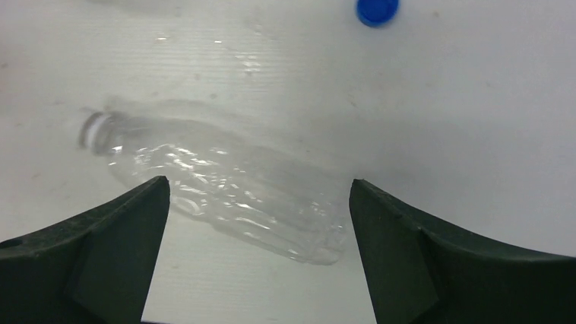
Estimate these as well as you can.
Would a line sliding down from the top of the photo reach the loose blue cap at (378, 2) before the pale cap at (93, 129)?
Yes.
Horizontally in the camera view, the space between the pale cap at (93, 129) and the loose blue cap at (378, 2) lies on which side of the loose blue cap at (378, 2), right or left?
Left.
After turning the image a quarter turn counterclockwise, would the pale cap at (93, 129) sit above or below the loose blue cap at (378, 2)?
Below.
